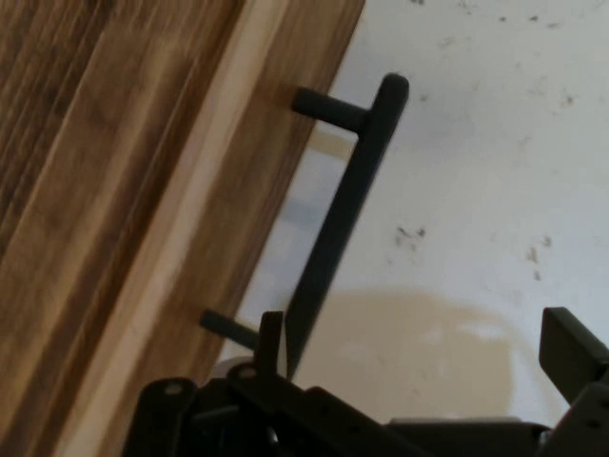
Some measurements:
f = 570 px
From where the camera stands, is the counter at [495, 143] or the handle at [347, 205] closer?
A: the counter
B: the handle
B: the handle

From this vantage point, how far off is the spot at pixel [76, 64]?
A: 25.7 cm
B: 56.4 cm
C: 11.7 cm
A: 25.7 cm

Farther one, the spot at pixel [563, 74] or the spot at pixel [151, 341]?
A: the spot at pixel [563, 74]
B: the spot at pixel [151, 341]
A: the spot at pixel [563, 74]

checking depth order, the spot at pixel [429, 253] or the spot at pixel [106, 152] nearer the camera?
A: the spot at pixel [429, 253]
B: the spot at pixel [106, 152]
B: the spot at pixel [106, 152]

From the counter at [495, 143], how far is the handle at [347, 205]?
A: 21.5 cm
B: 6.4 cm
C: 11.7 cm
D: 3.5 cm
C: 11.7 cm

What's the depth of the spot at pixel [381, 350] in this frame?
A: 34.3 cm
B: 19.1 cm
A: 34.3 cm

The spot at pixel [360, 375] is less than 76 cm from camera, true?
A: Yes
B: No
A: Yes

